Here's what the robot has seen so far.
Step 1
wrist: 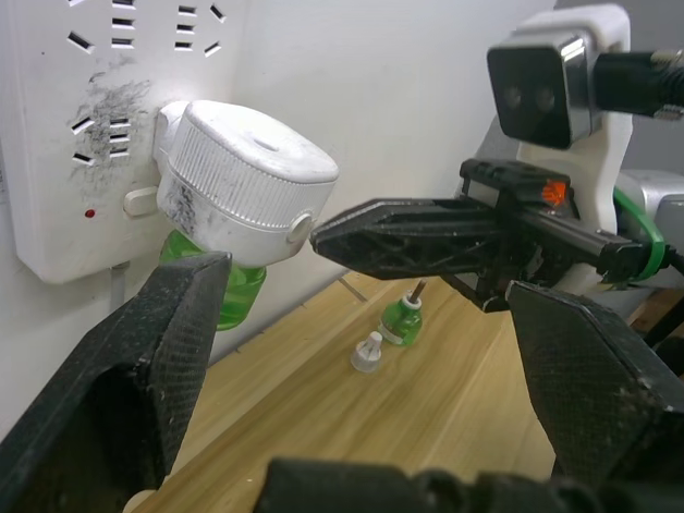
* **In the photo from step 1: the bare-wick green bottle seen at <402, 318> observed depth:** 46.7 cm
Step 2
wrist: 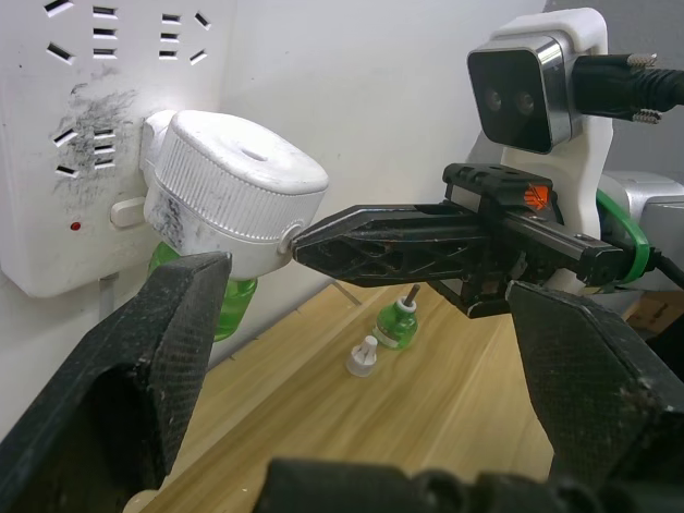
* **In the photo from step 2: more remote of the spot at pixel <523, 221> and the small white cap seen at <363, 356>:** The small white cap seen at <363, 356>
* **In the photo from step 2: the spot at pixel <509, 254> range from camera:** 16.9 cm
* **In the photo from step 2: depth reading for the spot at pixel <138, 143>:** 17.4 cm
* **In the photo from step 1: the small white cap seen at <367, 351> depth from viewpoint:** 41.9 cm
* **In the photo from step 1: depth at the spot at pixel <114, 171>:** 16.9 cm
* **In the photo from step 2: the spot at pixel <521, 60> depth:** 14.0 cm
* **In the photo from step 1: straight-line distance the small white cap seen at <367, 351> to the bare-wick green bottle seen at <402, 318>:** 6.7 cm
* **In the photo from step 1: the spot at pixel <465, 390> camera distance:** 41.5 cm
